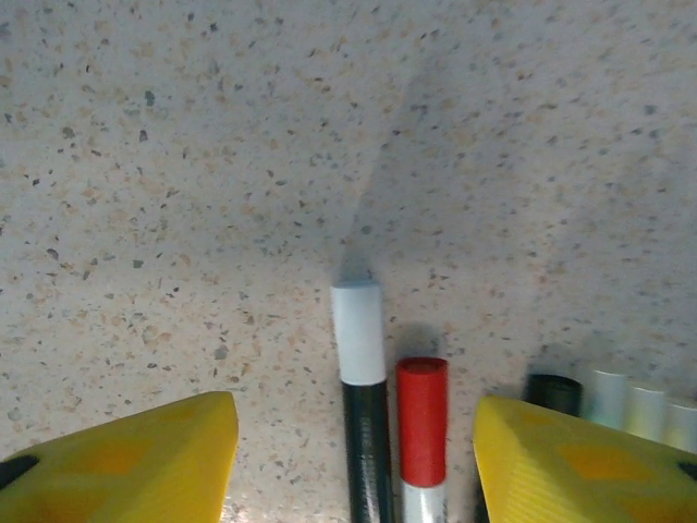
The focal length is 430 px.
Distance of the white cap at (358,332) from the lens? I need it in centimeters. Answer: 13.3 cm
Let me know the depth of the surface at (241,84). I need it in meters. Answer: 0.134 m
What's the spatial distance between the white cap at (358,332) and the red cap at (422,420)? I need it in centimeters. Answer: 3.4 cm
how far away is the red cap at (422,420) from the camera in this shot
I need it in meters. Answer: 0.134 m
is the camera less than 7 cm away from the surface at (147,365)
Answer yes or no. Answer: no
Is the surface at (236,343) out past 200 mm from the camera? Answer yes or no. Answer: no
